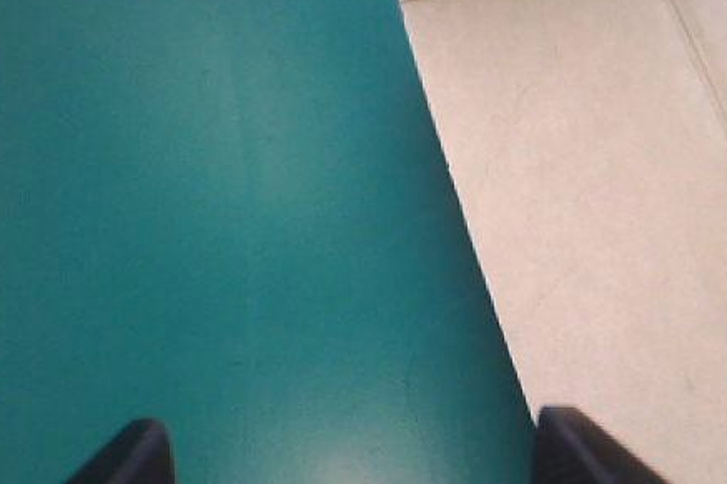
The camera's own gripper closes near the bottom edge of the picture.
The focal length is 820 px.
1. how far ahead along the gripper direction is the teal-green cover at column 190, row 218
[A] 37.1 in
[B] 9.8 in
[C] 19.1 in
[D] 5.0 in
[B]
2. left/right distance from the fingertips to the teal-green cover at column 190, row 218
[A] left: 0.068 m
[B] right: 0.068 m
[A]
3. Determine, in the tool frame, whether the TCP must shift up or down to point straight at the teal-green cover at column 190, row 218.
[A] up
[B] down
[B]
